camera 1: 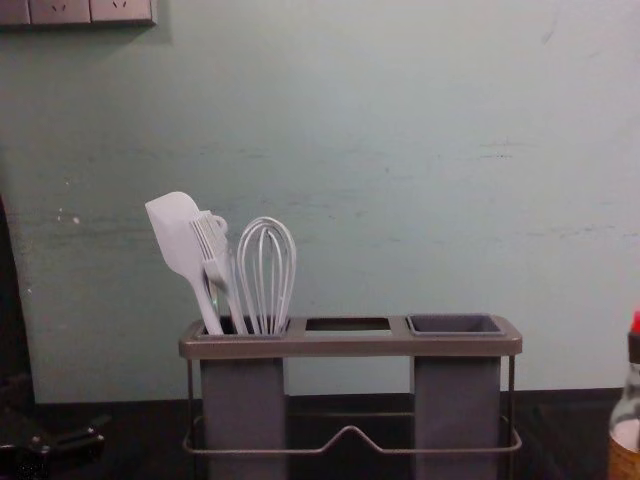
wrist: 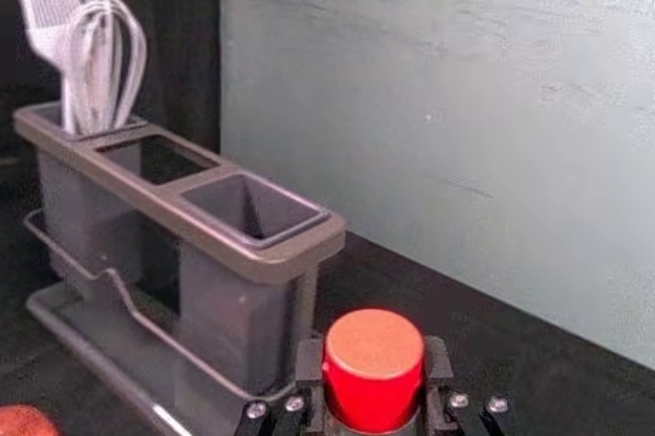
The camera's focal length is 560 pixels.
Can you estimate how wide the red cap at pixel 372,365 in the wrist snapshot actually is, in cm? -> 2.5
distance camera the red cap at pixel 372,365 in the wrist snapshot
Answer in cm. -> 13.3
